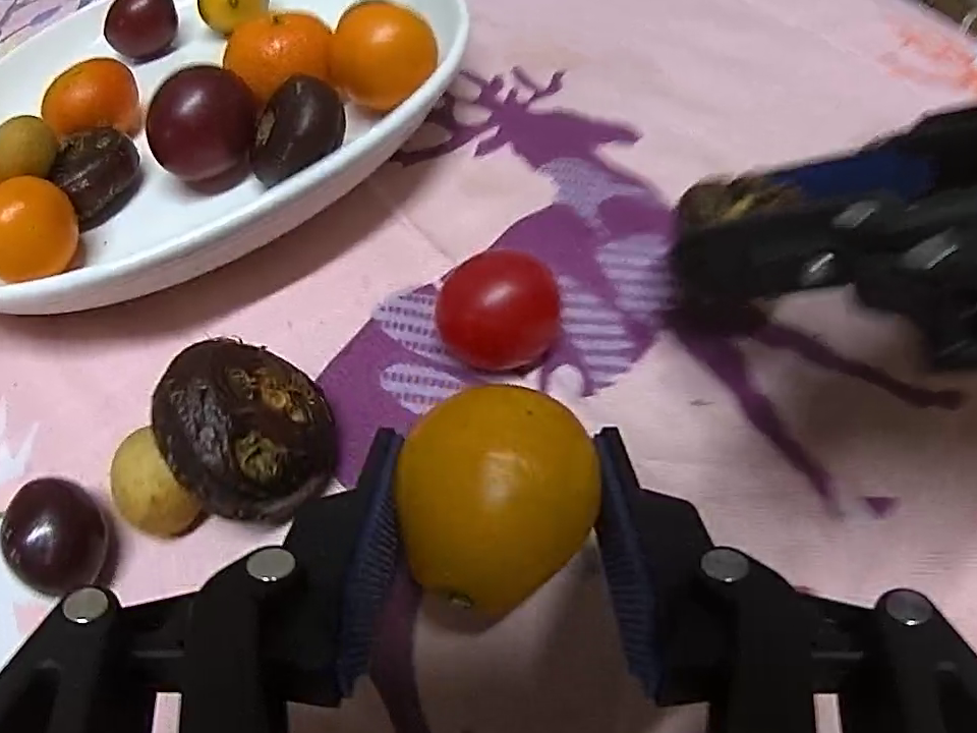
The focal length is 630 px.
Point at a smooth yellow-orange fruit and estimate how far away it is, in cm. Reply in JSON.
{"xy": [497, 500], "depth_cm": 9.4}
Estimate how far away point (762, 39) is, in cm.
28.4
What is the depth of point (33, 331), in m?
0.16
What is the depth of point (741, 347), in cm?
16.8
